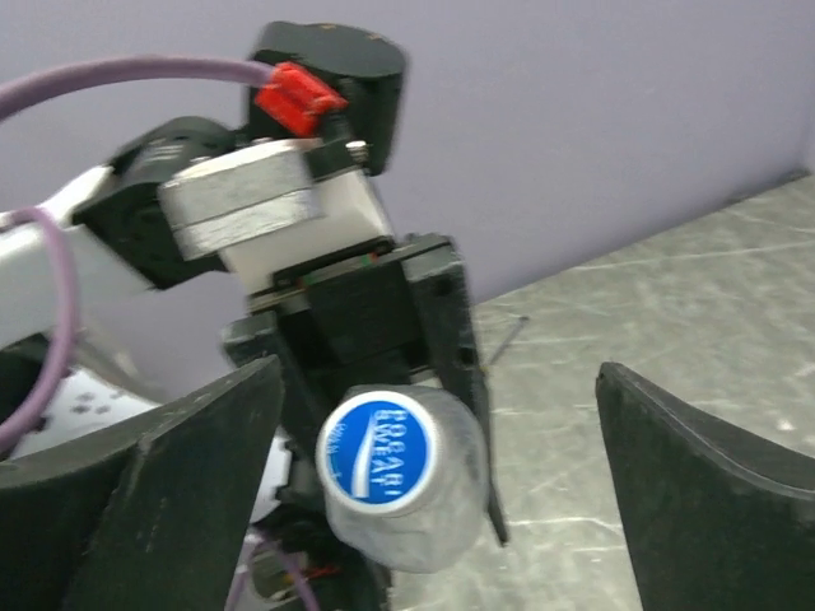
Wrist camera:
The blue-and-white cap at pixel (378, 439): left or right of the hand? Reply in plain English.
Pretty sure it's left.
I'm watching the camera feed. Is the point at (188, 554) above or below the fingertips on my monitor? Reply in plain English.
In the picture, the point at (188, 554) is below the fingertips.
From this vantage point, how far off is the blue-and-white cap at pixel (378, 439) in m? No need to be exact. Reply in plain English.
Close to 0.13 metres.
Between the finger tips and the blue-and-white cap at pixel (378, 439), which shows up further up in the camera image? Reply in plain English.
In the camera image, the finger tips appear further up.
